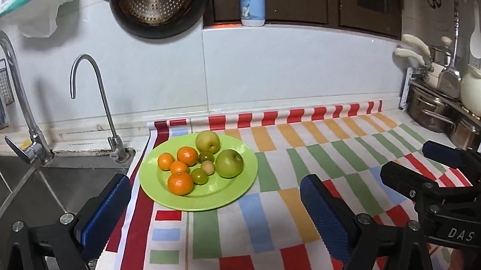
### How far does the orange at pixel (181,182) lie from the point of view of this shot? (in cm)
31.0 cm

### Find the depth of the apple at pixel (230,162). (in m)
0.334 m

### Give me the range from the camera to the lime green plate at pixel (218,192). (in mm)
314 mm

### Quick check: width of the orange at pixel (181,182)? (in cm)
4.3 cm

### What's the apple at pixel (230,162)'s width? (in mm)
50 mm

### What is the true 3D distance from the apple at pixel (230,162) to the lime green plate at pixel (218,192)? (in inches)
2.1 in

